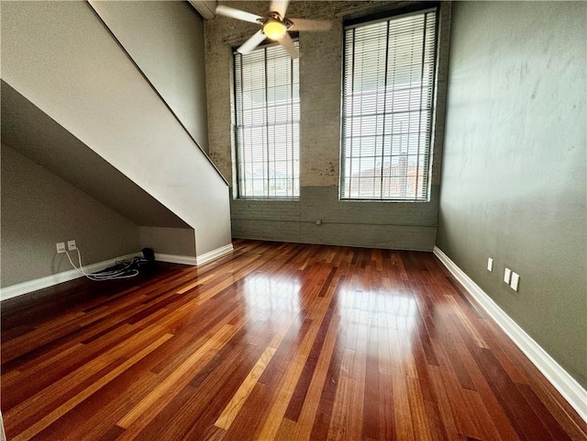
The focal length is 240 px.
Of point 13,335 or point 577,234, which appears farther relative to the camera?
point 13,335

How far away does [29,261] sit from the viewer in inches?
95.0

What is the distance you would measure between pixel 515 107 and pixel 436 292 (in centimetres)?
172

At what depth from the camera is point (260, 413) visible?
1108mm

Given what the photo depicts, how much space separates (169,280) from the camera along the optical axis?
2.73m

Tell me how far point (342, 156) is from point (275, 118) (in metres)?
1.58

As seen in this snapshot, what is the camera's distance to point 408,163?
405cm

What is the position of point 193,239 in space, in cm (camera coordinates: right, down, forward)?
(-135, 25, 320)

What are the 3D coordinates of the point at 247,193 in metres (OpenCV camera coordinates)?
(-1.01, -0.59, 5.16)

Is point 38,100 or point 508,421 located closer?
point 508,421

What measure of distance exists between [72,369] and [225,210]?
2.59 metres

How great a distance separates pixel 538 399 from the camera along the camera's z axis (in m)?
1.19

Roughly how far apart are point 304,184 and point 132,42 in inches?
136

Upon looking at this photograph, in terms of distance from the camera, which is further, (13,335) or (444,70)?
(444,70)

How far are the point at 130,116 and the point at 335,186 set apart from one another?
3.13 meters

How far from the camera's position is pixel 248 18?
299 centimetres

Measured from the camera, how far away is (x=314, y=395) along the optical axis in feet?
3.97

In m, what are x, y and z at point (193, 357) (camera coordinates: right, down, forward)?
(-0.62, 0.85, 1.48)

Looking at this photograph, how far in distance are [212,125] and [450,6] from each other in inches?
177

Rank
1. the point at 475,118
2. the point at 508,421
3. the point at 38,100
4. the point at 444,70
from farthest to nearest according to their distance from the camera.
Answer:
the point at 444,70
the point at 475,118
the point at 38,100
the point at 508,421

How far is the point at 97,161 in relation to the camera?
2049 millimetres

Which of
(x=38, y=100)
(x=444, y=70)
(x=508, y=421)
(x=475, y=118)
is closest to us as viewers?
(x=508, y=421)

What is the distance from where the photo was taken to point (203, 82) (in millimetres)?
4969
